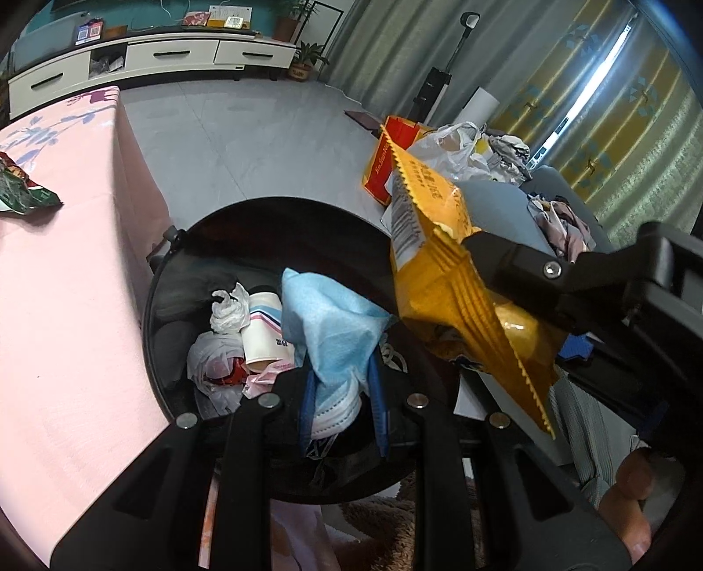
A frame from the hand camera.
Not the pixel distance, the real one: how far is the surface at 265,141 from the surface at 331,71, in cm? Approximately 163.2 centimetres
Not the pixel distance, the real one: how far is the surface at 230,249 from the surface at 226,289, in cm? Approximately 6.0 centimetres
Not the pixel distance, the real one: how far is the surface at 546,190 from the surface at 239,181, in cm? Approximately 122.5 centimetres
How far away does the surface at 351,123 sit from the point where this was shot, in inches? Approximately 61.3 inches
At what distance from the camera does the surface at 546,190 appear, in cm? Approximately 85.4 centimetres
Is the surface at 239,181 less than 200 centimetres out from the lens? Yep
